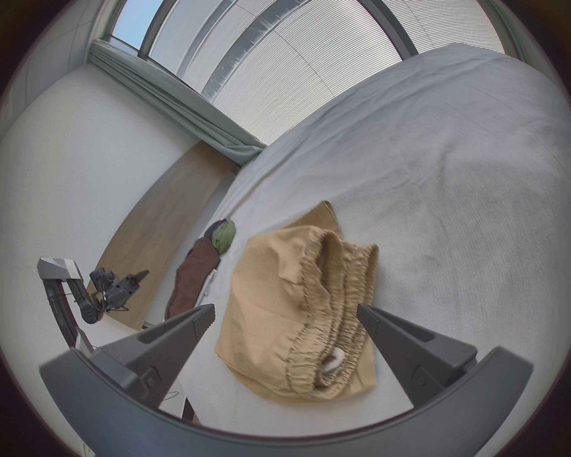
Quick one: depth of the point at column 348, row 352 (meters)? approx. 0.104 m
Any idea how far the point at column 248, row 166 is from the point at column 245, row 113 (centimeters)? approx. 42.6 cm
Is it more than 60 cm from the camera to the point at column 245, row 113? yes
